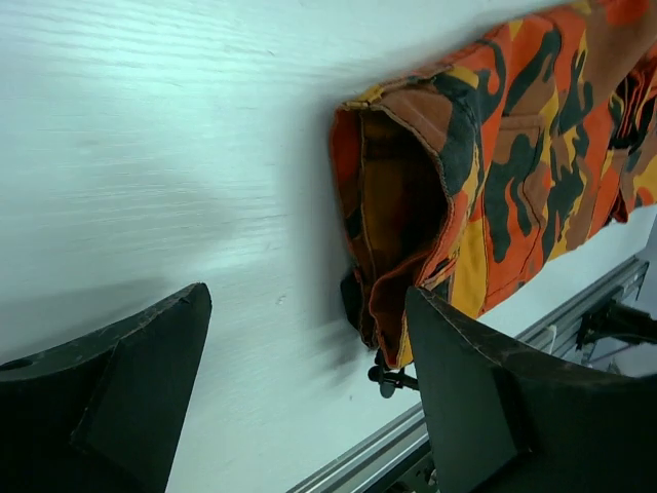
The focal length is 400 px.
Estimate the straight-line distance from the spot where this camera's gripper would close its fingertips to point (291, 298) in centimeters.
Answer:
5.9

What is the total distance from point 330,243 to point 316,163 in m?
0.044

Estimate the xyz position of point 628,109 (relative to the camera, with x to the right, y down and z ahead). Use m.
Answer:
(0.304, -0.139, 0.393)

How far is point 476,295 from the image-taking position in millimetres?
276

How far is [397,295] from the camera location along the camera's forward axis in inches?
8.07

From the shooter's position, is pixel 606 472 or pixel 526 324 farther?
pixel 526 324

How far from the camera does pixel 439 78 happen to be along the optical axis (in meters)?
0.187

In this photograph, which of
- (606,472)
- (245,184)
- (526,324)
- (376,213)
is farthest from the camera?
(526,324)

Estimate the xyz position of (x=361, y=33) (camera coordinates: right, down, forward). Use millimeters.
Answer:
(19, -102, 189)

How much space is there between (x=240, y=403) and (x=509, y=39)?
24.9cm

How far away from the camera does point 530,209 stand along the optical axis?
0.989 feet

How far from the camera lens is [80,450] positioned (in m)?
0.073

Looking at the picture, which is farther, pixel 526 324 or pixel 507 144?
pixel 526 324

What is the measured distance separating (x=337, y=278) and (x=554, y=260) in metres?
0.361

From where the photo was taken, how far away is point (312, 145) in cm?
18.8

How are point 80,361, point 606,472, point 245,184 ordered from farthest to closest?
point 245,184, point 80,361, point 606,472

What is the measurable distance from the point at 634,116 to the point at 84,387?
1.715 ft

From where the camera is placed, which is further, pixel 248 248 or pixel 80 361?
pixel 248 248

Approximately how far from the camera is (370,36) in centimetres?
19.2

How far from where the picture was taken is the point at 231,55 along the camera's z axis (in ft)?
0.495

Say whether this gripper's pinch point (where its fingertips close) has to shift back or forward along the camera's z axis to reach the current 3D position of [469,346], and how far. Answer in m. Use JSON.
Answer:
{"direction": "back", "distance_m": 0.061}

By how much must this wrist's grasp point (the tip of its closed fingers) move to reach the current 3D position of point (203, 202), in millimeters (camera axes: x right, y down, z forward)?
(-41, -36, 11)

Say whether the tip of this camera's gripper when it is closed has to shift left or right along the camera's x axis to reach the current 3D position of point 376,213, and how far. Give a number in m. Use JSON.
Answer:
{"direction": "right", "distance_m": 0.034}

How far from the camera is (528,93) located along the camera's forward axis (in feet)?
0.839

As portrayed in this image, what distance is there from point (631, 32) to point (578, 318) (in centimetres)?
44.3

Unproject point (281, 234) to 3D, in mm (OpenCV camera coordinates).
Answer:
(-18, -7, 191)

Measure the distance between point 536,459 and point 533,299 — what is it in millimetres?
448
